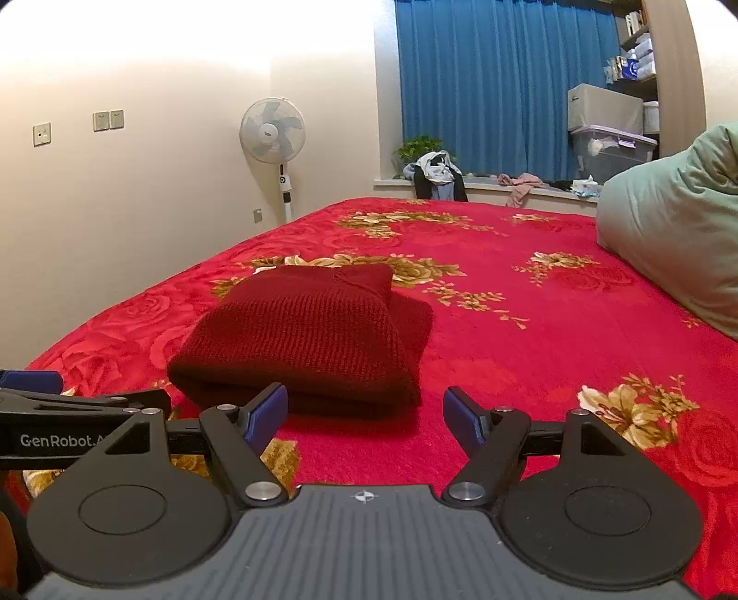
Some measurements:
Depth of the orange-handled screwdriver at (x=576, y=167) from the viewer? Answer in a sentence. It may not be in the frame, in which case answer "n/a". n/a
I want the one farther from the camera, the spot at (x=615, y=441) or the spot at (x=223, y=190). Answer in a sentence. Seen from the camera, of the spot at (x=615, y=441) and the spot at (x=223, y=190) the further one is the spot at (x=223, y=190).
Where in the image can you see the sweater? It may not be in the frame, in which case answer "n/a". (x=305, y=338)
